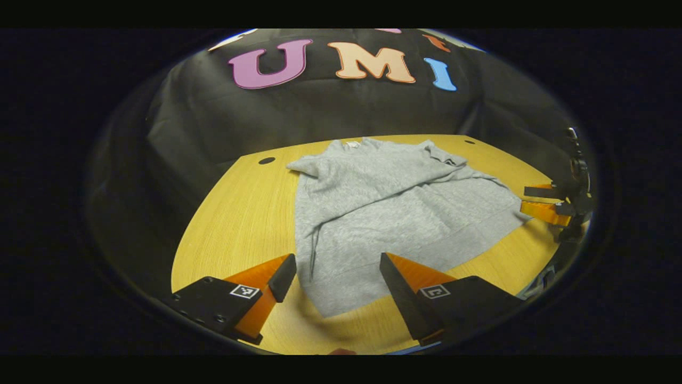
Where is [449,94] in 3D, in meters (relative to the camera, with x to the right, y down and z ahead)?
(0.558, -0.599, 0.585)

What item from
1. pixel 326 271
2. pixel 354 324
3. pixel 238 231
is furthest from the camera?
pixel 238 231

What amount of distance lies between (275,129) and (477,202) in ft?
2.413

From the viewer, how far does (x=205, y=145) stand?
53.1 cm

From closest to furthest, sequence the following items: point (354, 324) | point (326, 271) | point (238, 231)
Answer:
point (354, 324) → point (326, 271) → point (238, 231)

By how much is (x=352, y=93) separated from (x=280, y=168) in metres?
0.449

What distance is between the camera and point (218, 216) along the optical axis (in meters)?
0.288

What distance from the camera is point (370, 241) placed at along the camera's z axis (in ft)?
0.702

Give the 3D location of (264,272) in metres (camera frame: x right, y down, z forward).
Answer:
(-0.056, 0.062, 0.103)

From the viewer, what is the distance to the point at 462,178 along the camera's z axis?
0.328 meters

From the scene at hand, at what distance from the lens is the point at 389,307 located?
13.6 centimetres

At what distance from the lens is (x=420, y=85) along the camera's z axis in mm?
519

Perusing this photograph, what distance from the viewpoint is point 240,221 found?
275mm

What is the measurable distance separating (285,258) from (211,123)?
732mm

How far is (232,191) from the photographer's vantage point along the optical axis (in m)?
0.376

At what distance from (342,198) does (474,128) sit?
1.065 m

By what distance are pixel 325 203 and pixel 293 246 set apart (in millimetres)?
103

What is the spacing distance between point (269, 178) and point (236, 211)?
151 mm

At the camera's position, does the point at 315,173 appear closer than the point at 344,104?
Yes

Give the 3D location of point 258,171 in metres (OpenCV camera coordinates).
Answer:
(-0.252, -0.089, 0.471)

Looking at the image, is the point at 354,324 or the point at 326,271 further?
the point at 326,271

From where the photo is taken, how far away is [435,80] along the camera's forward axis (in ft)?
1.697
